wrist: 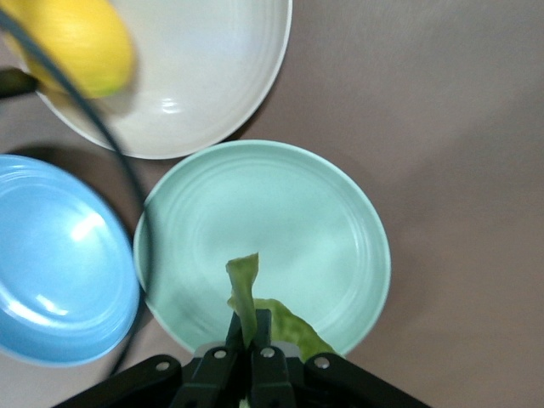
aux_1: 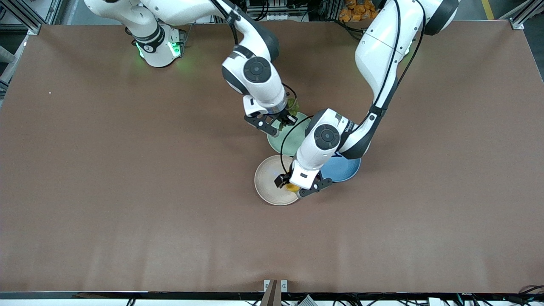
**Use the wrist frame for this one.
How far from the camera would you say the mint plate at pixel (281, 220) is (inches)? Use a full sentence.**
The mint plate at pixel (281, 220) is at a depth of 10.0 inches.

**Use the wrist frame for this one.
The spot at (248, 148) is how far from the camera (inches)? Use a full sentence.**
Seen from the camera, the spot at (248, 148) lies at a depth of 9.1 inches.

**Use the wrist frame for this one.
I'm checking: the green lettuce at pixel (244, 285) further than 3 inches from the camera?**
yes

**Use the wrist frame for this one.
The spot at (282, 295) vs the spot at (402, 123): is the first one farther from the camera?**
yes

